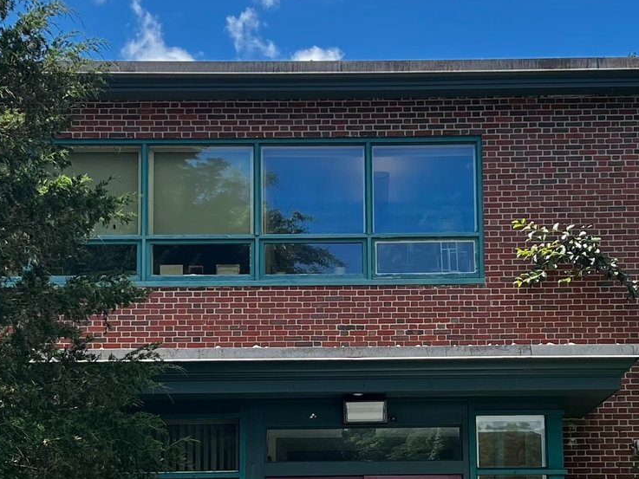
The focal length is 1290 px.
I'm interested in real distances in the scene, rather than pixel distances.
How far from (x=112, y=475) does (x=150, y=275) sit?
17.8ft

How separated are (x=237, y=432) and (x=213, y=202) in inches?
101

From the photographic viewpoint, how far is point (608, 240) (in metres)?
13.2

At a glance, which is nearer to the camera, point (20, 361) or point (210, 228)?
point (20, 361)

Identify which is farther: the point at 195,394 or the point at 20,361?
the point at 195,394

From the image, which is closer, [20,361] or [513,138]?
[20,361]

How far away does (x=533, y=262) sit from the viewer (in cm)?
1315

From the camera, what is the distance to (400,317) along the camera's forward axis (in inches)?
514

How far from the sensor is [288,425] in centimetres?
1228

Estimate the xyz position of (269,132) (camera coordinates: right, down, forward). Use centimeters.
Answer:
(-51, -111, 1366)

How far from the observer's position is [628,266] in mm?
13201

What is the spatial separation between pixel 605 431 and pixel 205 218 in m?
4.66

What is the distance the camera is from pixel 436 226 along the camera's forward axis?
43.9 feet

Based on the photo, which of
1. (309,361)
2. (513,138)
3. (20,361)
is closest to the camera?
(20,361)

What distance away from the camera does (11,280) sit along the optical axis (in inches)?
329

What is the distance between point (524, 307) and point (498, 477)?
1891 millimetres

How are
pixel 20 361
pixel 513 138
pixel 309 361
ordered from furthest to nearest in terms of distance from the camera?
1. pixel 513 138
2. pixel 309 361
3. pixel 20 361

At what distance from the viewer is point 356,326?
13.0m

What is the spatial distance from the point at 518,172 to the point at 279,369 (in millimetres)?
3586

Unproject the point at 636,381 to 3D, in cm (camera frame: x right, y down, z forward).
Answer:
(325, 145, 1290)

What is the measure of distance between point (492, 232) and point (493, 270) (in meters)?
0.41

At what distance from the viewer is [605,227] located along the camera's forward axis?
1328cm

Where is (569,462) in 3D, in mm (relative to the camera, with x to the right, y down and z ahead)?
(2506, 2241, 12640)
